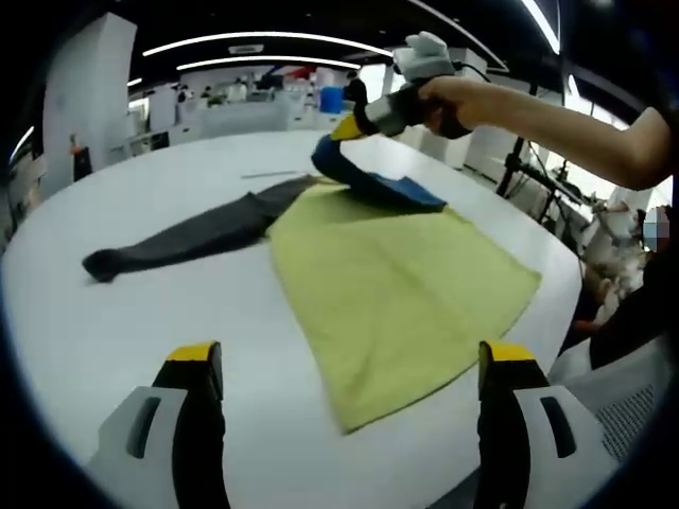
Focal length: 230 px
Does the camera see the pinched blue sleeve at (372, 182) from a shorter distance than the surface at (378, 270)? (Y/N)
N
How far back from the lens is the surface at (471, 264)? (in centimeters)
Looks like 28.9 centimeters.
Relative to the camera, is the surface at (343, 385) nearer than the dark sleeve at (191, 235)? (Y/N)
Y
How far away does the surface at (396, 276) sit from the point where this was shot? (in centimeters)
25.1 centimeters.
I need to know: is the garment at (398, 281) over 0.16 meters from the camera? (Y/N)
Y
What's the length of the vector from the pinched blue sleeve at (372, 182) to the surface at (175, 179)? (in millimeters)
About 469 millimeters, straight-line.
